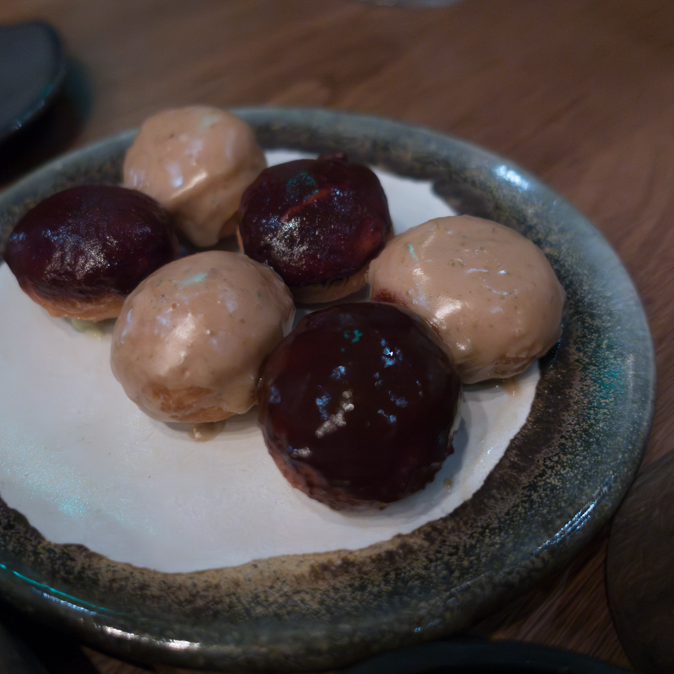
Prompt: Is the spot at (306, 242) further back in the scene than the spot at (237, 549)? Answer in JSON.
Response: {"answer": true}

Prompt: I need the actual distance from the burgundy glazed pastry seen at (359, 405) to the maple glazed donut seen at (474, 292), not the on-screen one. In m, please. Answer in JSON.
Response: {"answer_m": 0.047}

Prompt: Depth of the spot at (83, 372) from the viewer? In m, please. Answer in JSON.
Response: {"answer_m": 0.200}

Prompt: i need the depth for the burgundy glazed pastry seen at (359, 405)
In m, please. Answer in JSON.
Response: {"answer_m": 0.160}

